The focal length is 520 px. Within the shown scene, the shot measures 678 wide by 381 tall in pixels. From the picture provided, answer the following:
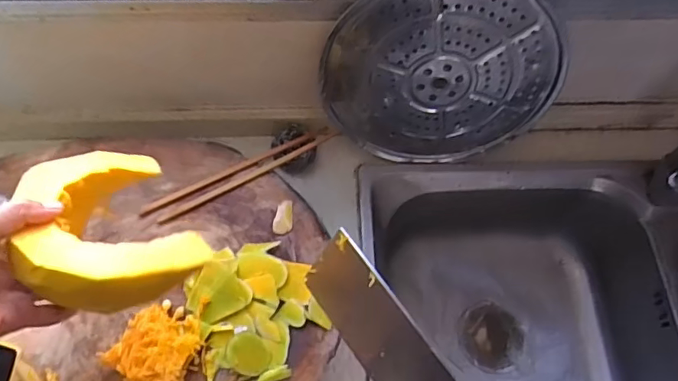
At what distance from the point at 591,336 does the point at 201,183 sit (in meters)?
0.634

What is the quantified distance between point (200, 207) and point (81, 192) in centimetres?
17.1

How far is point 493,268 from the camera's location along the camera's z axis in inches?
35.60

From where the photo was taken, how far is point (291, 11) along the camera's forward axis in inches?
21.84

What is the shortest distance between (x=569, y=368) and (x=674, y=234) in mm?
258

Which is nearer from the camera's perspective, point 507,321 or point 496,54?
point 496,54

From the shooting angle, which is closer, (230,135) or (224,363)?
(224,363)

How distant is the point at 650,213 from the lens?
730mm

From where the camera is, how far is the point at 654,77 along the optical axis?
690mm

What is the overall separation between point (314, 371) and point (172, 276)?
202mm

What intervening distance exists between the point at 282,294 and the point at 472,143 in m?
0.342

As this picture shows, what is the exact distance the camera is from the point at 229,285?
1.777 ft

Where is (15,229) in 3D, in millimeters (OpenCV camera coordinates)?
(-232, 27, 381)

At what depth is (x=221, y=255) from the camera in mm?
567

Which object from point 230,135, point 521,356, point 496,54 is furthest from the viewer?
point 521,356

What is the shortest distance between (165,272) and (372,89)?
1.142 ft

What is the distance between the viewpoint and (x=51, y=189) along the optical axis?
42.1cm

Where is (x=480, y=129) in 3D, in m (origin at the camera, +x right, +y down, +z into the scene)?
(0.188, -0.081, 0.688)

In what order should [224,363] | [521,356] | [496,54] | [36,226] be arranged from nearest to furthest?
1. [36,226]
2. [224,363]
3. [496,54]
4. [521,356]

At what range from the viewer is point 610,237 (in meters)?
0.787

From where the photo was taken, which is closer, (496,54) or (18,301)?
(18,301)

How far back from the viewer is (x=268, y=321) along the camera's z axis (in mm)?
537

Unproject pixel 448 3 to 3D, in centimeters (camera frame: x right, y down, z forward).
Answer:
(11.6, -19.8, 54.6)
